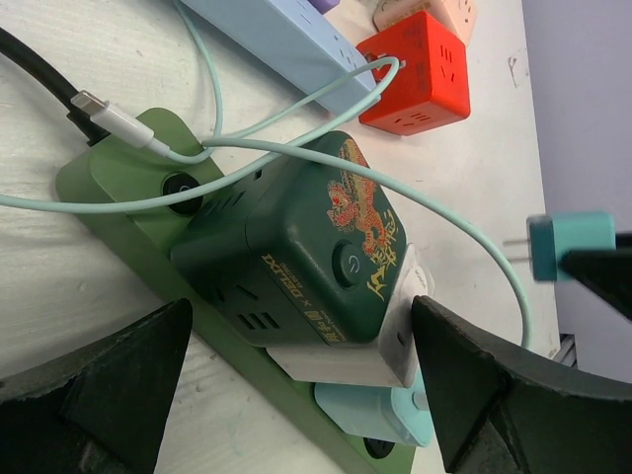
- Kindly provide the distance between point (333, 407) and point (116, 32).
A. 18.7 centimetres
B. 9.4 centimetres
- A
- How far from the small teal USB charger plug near (567, 245) is point (304, 451)?
A. 71.5 centimetres
B. 46.7 centimetres
C. 30.5 centimetres
D. 20.0 centimetres
- D
- how far is point (608, 268) from point (121, 261) in real life
A. 12.5 centimetres
B. 25.8 centimetres
C. 17.9 centimetres
- B
- In this image, which is closer: point (333, 407) or the small teal USB charger plug near (567, 245)?
A. point (333, 407)
B. the small teal USB charger plug near (567, 245)
- A
